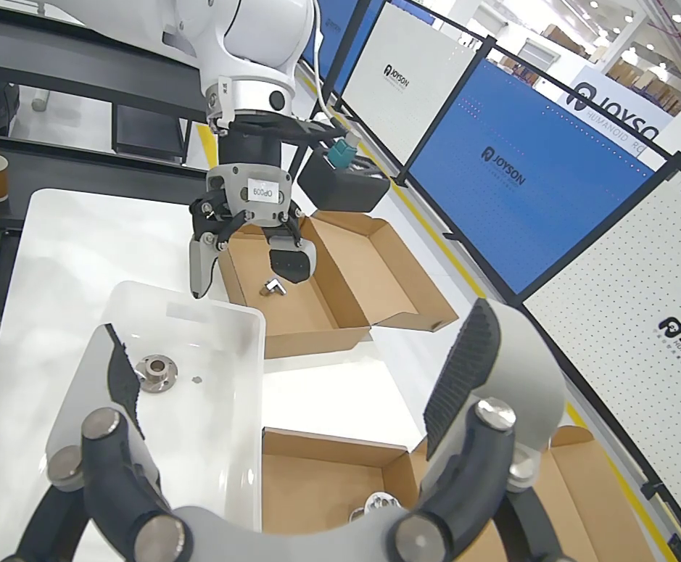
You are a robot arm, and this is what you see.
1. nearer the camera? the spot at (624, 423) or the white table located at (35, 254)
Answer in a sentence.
Of the spot at (624, 423) and the white table located at (35, 254), the camera is closer to the white table located at (35, 254).
